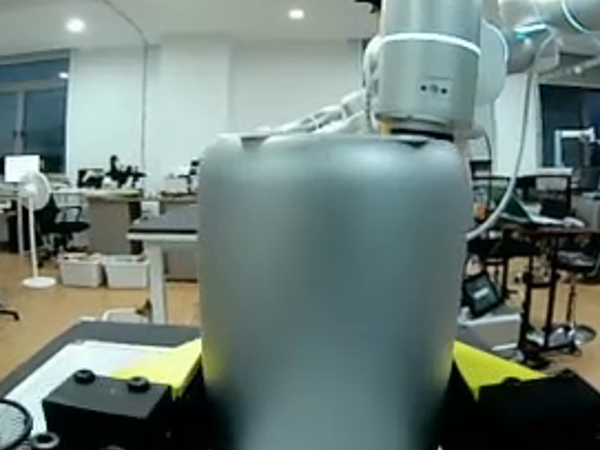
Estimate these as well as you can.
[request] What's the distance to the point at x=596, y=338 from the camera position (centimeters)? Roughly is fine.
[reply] About 237 centimeters.
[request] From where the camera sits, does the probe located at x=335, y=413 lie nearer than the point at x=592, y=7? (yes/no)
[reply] Yes.
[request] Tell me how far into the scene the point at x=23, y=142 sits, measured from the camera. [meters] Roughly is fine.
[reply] About 5.17 meters.
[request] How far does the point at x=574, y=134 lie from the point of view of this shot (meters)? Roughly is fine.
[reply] About 4.81 meters.
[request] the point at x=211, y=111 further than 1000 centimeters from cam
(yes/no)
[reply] No.
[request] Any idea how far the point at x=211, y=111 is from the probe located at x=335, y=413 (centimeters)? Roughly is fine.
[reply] About 515 centimeters.
